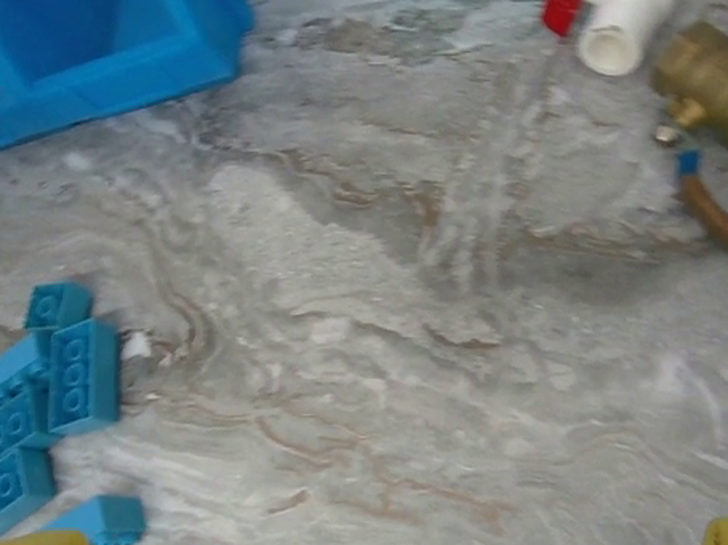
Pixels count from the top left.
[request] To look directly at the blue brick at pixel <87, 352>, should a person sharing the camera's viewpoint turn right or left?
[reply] left
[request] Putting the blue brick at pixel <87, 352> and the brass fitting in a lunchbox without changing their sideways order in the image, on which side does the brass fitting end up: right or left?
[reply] right
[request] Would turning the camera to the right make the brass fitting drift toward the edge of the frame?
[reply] no
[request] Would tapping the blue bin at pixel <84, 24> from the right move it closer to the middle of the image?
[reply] no
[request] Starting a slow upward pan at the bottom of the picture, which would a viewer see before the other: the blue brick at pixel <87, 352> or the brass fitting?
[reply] the blue brick
